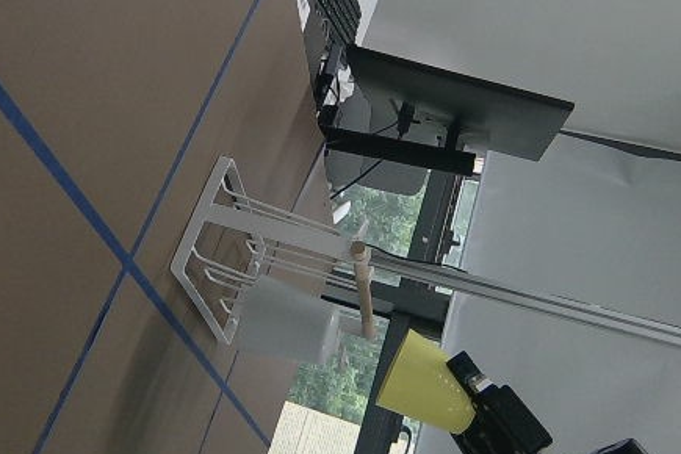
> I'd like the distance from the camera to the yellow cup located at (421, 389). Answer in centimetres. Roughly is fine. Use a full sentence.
The yellow cup located at (421, 389) appears at a camera distance of 70 centimetres.
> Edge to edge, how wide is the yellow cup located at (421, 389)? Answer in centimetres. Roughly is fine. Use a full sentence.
The true width of the yellow cup located at (421, 389) is 8 centimetres.
